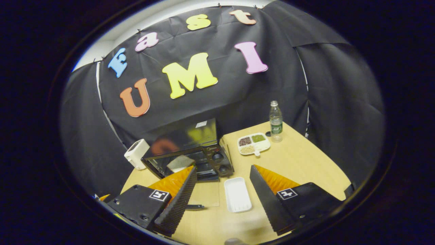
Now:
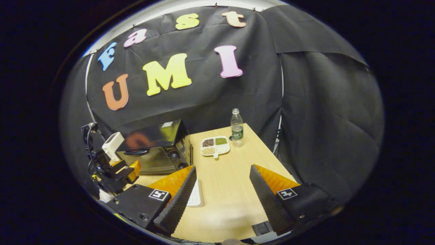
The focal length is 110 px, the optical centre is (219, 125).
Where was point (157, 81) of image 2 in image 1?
[180, 83]
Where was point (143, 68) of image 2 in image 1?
[163, 70]
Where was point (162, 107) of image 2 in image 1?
[189, 108]
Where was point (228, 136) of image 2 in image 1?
[265, 132]
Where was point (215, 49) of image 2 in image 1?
[236, 46]
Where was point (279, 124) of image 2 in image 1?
[307, 117]
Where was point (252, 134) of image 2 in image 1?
[288, 128]
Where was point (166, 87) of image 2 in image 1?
[191, 89]
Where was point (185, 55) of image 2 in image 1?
[205, 54]
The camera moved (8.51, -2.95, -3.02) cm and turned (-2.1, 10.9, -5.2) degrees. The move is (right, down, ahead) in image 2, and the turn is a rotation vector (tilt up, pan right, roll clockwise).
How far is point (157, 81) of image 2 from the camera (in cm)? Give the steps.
Same point in image 1: (180, 83)
Lens distortion: too large to triangulate
Depth ≈ 63.9 cm
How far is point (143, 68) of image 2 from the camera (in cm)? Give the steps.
Same point in image 1: (163, 70)
Lens distortion: too large to triangulate
Depth ≈ 56.0 cm
